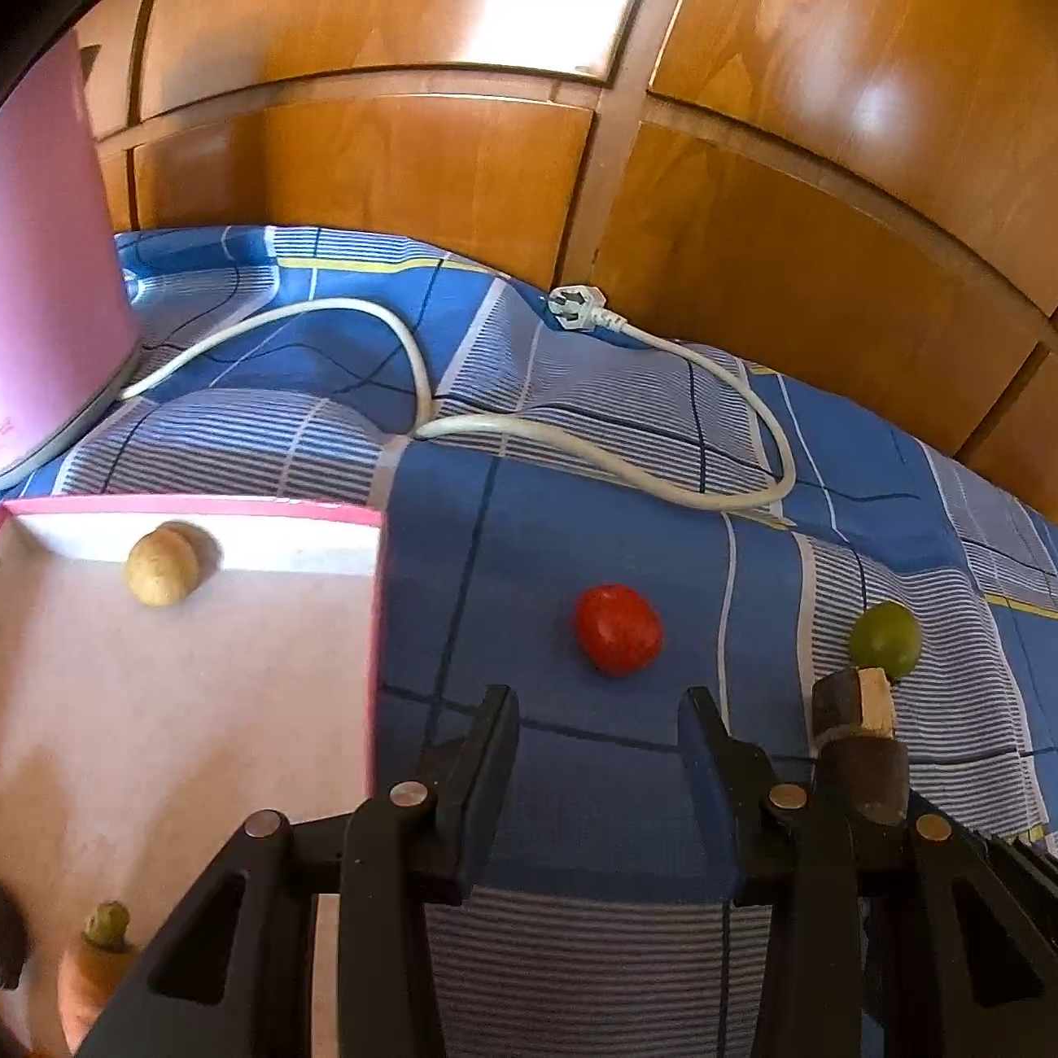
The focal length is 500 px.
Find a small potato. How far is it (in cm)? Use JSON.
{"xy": [175, 578], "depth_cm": 11.7}
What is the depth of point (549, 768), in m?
0.139
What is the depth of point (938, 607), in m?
0.222
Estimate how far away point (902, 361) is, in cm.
31.6
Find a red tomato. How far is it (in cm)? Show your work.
Location: (618, 630)
Endpoints: (587, 590), (645, 664)
Apparent size = sqrt((645 - 587)^2 + (664 - 590)^2) = 94 px
Physical size: about 3.0 cm
Depth = focal length * physical size / apparent size = 500 * 3.0 / 94 = 16.0 cm
